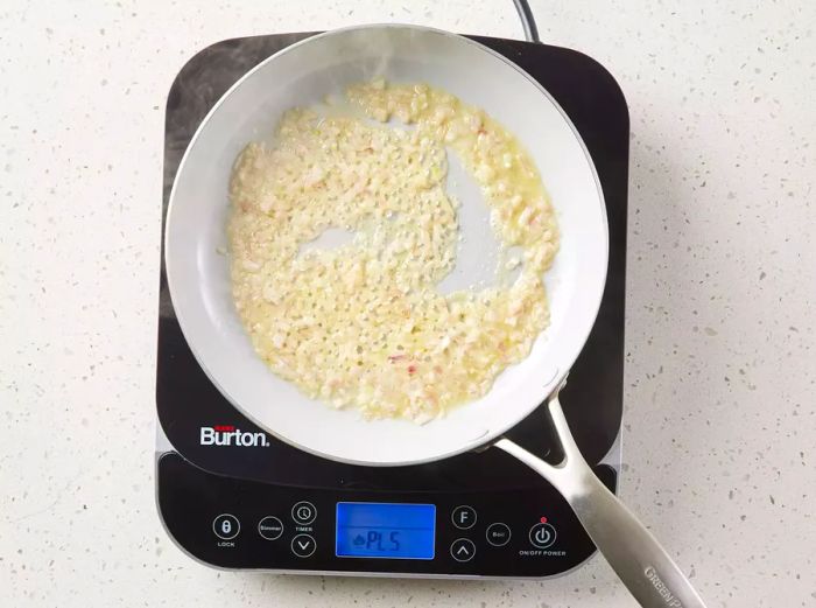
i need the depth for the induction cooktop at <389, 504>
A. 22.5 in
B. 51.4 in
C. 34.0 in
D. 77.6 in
C
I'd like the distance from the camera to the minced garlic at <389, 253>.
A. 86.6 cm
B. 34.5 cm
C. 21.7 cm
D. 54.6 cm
A
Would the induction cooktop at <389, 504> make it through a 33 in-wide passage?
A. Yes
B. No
A
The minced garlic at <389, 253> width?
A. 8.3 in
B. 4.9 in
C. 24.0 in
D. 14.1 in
A
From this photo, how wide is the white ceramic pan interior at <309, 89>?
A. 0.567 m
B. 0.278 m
B
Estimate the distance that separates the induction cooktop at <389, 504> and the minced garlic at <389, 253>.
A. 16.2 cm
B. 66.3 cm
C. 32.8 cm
A
